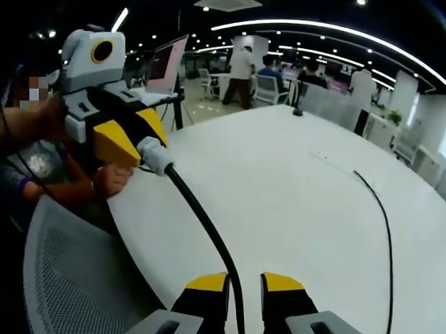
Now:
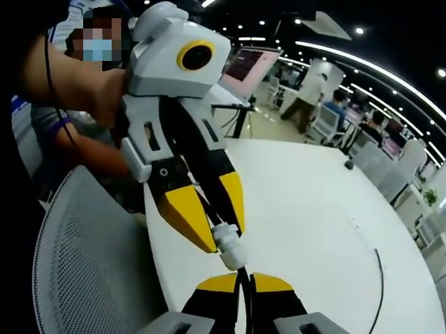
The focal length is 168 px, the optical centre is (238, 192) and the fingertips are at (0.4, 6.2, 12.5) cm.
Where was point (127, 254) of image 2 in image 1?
[108, 263]
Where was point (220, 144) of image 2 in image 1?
[136, 98]
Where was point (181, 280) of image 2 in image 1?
[167, 263]
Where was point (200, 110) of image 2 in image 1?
[117, 87]
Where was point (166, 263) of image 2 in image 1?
[146, 249]
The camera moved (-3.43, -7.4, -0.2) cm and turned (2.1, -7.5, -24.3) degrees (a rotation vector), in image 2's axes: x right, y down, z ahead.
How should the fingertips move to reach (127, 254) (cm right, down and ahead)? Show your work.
In image 1: (108, 263)
Lens distortion: too large to triangulate
Depth by eye ~ 23.2 cm
Right of the camera ~ -19.6 cm
Down from the camera ~ 10.8 cm
Offset = (right, down, depth) - fingertips = (-19.6, 10.8, 23.2) - (0.4, 6.2, 12.5) = (-20.0, 4.6, 10.7) cm
If I closed now, would that point be between the fingertips? no
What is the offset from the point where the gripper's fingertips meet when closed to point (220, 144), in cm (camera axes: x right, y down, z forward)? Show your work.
In image 1: (136, 98)
Lens distortion: too large to triangulate
Depth by eye ~ 13.7 cm
Right of the camera ~ -1.5 cm
Down from the camera ~ -4.1 cm
Offset = (right, down, depth) - fingertips = (-1.5, -4.1, 13.7) - (0.4, 6.2, 12.5) = (-1.9, -10.3, 1.2) cm
If I closed now, would that point be between the fingertips? no
